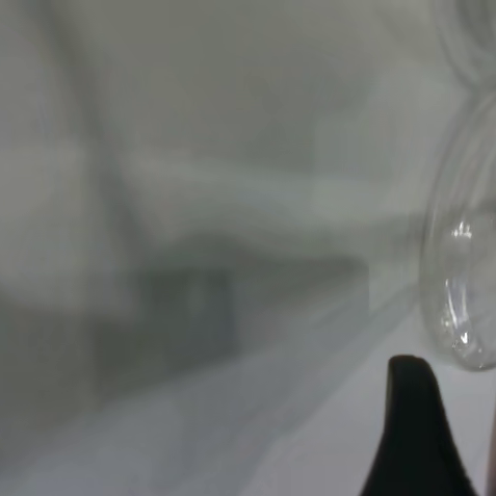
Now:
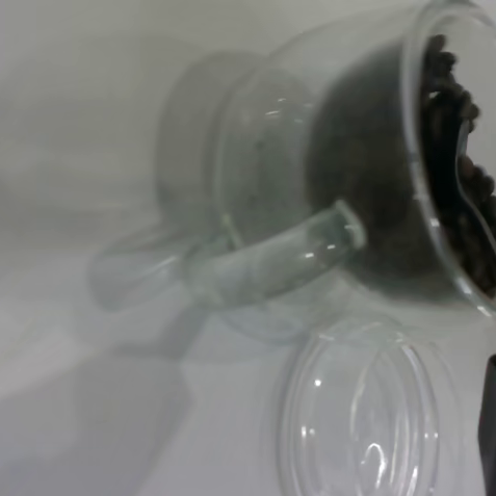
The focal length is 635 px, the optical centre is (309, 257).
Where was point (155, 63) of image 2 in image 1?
out of view
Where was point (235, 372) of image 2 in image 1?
[421, 81]
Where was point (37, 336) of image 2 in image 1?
out of view
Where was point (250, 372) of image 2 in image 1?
[432, 92]
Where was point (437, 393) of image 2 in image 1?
out of view
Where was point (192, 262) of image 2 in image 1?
out of view
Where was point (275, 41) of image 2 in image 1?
out of view
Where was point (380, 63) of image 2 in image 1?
out of view
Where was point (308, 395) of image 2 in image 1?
[468, 157]
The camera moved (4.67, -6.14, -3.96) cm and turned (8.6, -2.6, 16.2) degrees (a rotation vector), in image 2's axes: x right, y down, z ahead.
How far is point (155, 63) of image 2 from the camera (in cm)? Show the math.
Same point in image 1: out of view, so can't triangulate
Depth: about 18.7 cm
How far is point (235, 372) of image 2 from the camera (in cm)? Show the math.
Same point in image 1: (421, 81)
Lens distortion: small
With the camera's turn undone = (421, 81) rotated by (-8.6, 2.6, -16.2) degrees = (407, 151)
Disparity in y = 151 - 372 = -221 px
Pixels from centre = 151 - 257 = -106 px
Depth = (focal length * move down - pixels from centre * move ahead) / disparity = (635 * (-6.14) - (-106) * (-3.96)) / (-221) = (-3898.9 - 419.76) / (-221) = -4318.66 / (-221) = 19.5 cm
